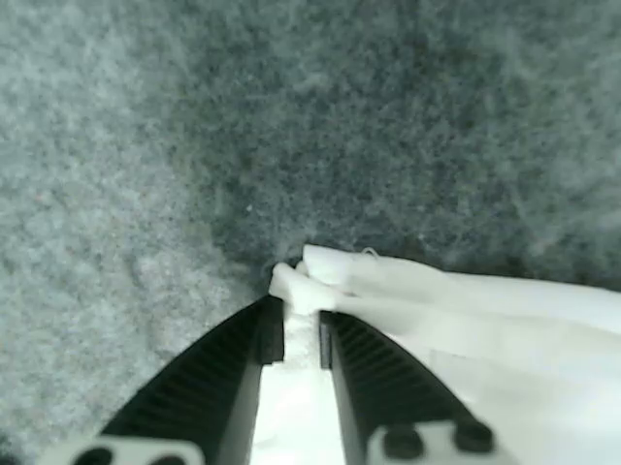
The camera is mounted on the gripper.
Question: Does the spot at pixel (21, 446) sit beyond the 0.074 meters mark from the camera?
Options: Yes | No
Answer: Yes

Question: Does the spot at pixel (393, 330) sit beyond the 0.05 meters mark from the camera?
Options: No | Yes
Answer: Yes

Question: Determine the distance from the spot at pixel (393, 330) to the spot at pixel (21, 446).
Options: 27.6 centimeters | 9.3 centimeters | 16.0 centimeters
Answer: 16.0 centimeters

